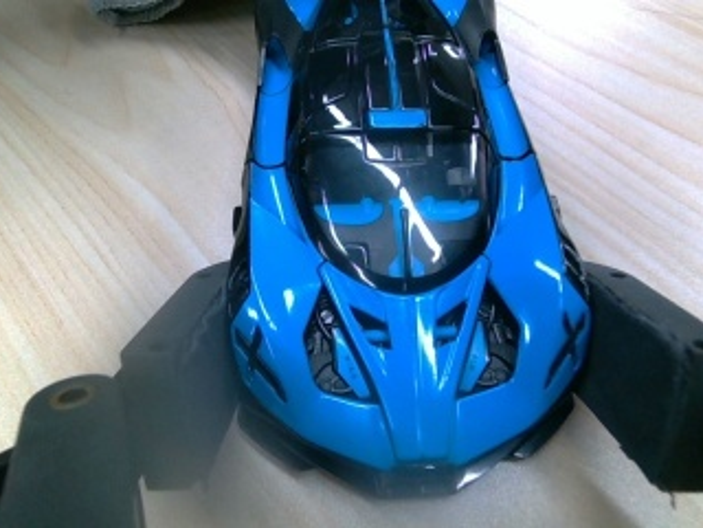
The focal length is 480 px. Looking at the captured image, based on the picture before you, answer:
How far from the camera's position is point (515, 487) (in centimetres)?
9.2

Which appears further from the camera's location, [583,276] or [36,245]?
[36,245]

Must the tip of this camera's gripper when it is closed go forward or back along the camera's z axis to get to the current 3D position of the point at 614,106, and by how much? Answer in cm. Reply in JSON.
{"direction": "forward", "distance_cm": 3.1}

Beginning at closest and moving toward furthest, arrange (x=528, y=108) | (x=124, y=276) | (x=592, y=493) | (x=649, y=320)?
1. (x=649, y=320)
2. (x=592, y=493)
3. (x=124, y=276)
4. (x=528, y=108)

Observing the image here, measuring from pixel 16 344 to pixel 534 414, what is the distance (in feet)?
0.364

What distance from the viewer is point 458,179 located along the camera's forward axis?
8.2 centimetres

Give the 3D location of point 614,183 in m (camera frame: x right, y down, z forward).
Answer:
(0.072, -0.022, 0.128)

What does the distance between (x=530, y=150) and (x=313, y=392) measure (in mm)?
59

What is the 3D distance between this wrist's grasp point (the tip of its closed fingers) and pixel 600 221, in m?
0.057

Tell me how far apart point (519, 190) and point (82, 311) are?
10.1 cm

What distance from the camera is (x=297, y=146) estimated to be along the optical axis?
8.7 cm

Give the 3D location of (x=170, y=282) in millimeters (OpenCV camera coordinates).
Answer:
(-44, 5, 117)

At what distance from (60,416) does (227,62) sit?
0.131 m

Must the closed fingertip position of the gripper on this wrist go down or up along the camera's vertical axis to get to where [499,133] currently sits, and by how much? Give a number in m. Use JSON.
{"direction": "up", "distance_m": 0.031}

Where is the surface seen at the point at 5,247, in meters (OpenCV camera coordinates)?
(-0.088, -0.004, 0.123)

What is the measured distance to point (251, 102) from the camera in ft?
0.484

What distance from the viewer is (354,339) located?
0.073 m

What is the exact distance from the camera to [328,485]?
0.307 feet

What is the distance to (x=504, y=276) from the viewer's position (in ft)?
0.252

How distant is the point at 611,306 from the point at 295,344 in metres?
0.049

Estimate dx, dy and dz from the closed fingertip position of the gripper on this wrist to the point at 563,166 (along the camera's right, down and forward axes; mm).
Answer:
(48, -34, 20)

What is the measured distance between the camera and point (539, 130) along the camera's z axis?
5.46 inches

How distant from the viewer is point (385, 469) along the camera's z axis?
0.068 meters

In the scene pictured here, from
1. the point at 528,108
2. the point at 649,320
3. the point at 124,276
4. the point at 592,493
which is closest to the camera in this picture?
the point at 649,320

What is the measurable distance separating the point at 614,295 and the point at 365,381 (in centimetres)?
4.2

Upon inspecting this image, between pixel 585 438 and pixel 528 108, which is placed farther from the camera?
pixel 528 108

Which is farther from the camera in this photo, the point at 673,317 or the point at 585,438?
the point at 585,438
